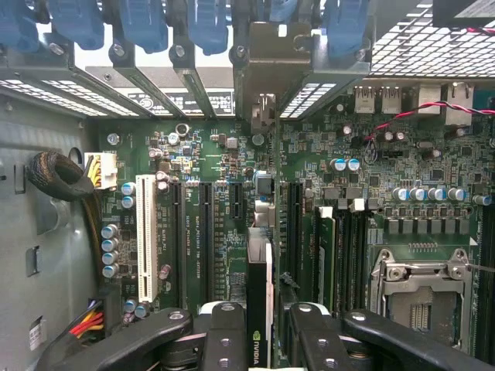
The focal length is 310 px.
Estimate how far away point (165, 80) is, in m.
0.12
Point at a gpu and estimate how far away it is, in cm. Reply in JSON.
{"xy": [259, 270], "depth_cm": 12.3}
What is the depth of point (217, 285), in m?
0.22
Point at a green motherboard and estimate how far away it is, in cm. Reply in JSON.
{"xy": [217, 154], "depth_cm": 21.3}
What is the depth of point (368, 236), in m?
0.22
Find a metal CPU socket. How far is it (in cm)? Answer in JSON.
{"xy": [421, 290], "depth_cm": 22.1}
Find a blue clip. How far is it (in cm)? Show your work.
Position in the image: (209, 23)
Opposite edges: (188, 28), (226, 27)
Span in pixels = sqrt((226 - 188)^2 + (28 - 27)^2) = 38 px
Actual span: about 1.2 cm
Depth = focal length * actual span / span in pixels = 310 * 1.2 / 38 = 9.8 cm
